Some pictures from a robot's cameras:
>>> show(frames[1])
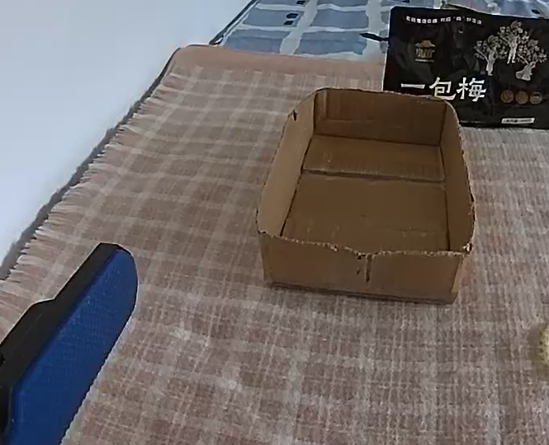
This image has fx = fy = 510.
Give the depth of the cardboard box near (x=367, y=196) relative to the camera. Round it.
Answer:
Close to 52 centimeters.
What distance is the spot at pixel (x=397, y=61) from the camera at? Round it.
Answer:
Depth: 59 centimeters.
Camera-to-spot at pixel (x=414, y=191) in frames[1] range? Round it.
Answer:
Around 52 centimeters.
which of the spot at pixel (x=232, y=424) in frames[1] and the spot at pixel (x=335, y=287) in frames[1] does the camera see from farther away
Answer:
The spot at pixel (x=335, y=287) in frames[1] is more distant.
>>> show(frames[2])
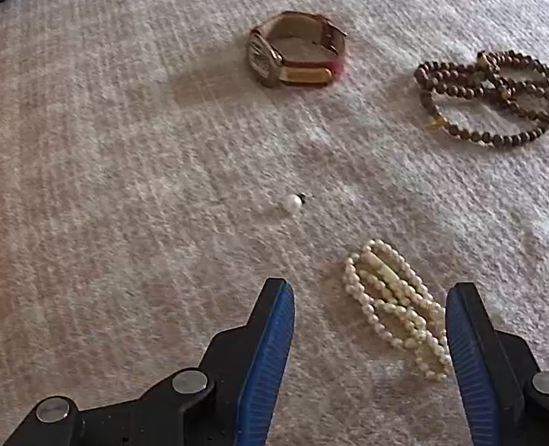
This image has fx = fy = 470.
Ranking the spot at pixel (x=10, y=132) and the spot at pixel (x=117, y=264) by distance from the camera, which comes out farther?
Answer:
It's the spot at pixel (x=10, y=132).
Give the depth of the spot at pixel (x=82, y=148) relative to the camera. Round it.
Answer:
23 centimeters from the camera.
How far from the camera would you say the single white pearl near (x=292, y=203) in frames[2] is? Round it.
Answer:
The single white pearl near (x=292, y=203) in frames[2] sits about 21 centimeters away.
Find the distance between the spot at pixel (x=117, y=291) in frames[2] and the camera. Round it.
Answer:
About 19 centimeters.
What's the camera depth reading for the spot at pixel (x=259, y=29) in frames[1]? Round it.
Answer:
Somewhere near 98 centimeters.
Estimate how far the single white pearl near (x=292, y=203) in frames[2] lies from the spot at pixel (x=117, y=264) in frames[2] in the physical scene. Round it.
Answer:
approx 8 centimeters
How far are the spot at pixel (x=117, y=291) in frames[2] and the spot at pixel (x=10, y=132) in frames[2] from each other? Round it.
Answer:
Roughly 13 centimeters.
